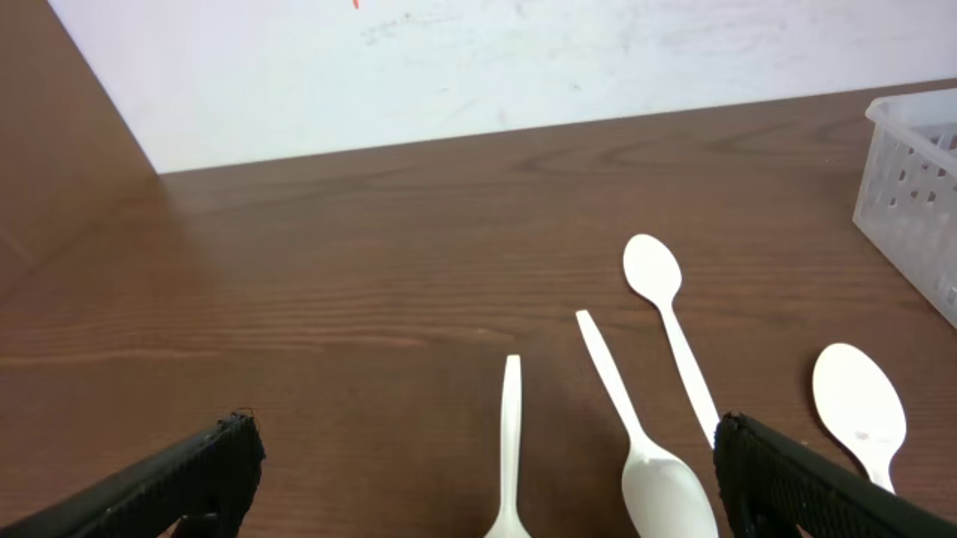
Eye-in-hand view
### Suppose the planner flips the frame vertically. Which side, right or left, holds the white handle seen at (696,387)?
right

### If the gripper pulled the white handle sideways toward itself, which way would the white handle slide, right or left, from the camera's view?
left

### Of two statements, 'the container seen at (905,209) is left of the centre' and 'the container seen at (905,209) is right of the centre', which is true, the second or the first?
the second

